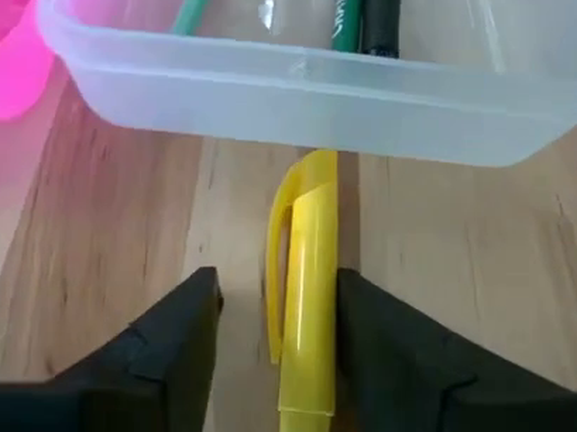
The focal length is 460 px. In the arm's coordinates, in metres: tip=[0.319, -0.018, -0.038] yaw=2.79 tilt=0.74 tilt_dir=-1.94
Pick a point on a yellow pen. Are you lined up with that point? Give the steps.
Yellow pen: pixel (306, 311)
Spot straight below the gripper: (281, 296)
Error right in the picture ≈ 0.003 m
Error up in the picture ≈ -0.008 m
Picture right, in the arm's axes = (cos(yaw), sin(yaw)) = (cos(2.79), sin(2.79)) = (-0.939, 0.344)
Picture up, in the arm's axes = (-sin(yaw), cos(yaw)) = (-0.344, -0.939)
Move = error right × picture right + error up × picture up = 0.003 × (-0.939, 0.344) + (-0.008) × (-0.344, -0.939) = (0.000, 0.009) m
New position = tip + move = (0.319, -0.018) + (0.000, 0.009) = (0.319, -0.009) m
Distance to move = √(0.000² + 0.009²) = 0.009 m
Lined up (within 0.02 m)? 0.009 < 0.02, so yes
